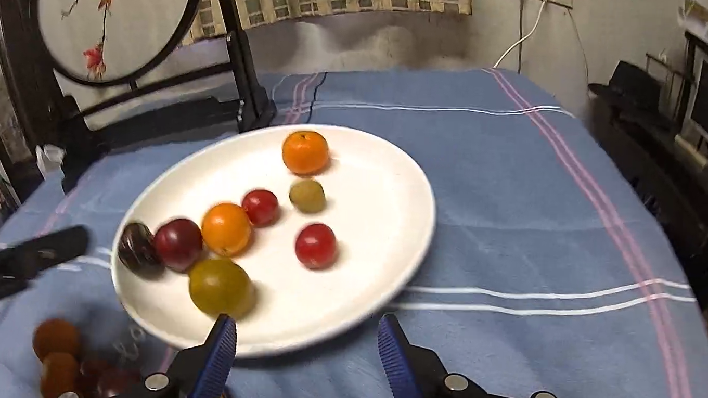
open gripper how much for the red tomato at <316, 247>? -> About 2.7 centimeters, judging by the image.
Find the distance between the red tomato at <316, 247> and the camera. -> Estimated at 20.9 centimeters.
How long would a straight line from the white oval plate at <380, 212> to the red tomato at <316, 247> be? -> That's roughly 7.1 centimeters.
